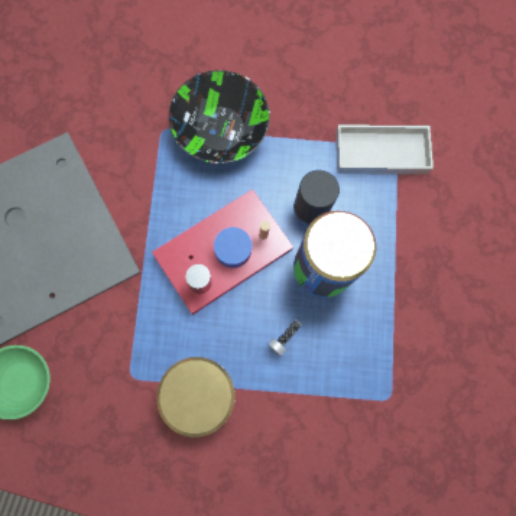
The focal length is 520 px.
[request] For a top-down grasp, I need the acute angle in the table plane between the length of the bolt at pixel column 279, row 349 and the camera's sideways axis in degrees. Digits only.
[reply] 49
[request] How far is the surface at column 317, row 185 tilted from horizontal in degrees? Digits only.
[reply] 0
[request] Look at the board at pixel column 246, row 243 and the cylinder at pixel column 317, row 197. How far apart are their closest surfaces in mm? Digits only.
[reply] 29
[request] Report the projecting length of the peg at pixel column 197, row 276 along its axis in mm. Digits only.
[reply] 39
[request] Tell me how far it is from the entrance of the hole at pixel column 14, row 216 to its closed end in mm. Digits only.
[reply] 6
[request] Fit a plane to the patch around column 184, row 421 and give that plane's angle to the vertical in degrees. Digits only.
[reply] 89
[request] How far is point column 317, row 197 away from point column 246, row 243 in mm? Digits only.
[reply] 96
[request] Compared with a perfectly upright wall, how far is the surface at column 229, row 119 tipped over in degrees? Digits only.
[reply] 89
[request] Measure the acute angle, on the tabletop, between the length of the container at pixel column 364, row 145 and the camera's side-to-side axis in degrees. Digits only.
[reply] 0
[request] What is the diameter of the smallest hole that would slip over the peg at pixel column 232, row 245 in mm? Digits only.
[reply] 44
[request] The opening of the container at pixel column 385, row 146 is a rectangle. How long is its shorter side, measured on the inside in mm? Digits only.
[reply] 52
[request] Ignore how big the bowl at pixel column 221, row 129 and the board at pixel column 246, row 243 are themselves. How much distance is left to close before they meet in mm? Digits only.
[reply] 40
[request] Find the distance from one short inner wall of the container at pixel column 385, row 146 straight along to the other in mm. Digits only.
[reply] 110
